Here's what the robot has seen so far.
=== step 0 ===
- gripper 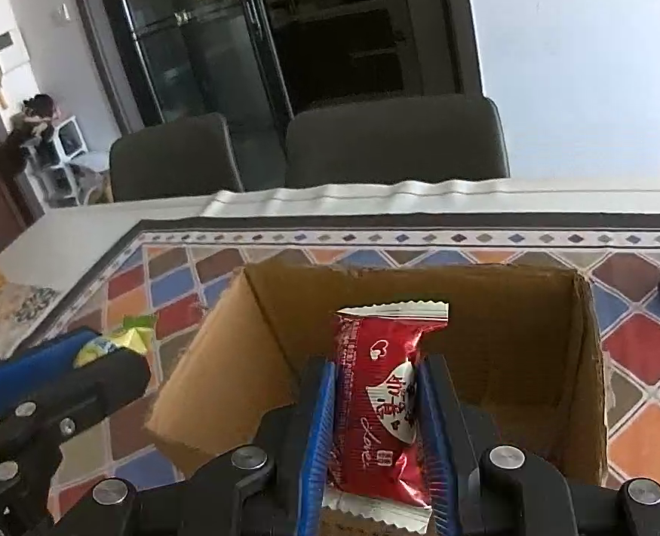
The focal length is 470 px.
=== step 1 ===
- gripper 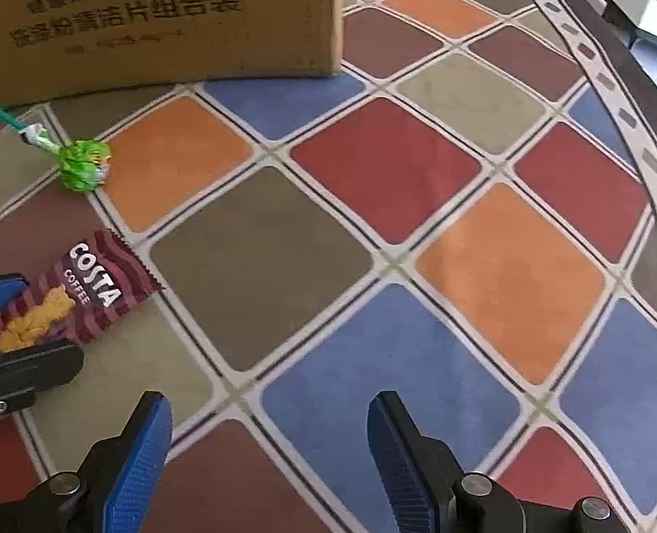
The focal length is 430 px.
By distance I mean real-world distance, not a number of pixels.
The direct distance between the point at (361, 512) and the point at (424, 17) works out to 29.0 centimeters.
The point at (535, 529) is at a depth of 6.8 centimeters.
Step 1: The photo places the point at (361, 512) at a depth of 11.6 centimeters.
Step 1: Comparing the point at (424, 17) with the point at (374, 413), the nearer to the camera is the point at (374, 413).
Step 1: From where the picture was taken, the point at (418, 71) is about 22.6 centimeters away.
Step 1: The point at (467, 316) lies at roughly 15.2 centimeters from the camera.
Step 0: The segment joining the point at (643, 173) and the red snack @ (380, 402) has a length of 149.6 centimeters.
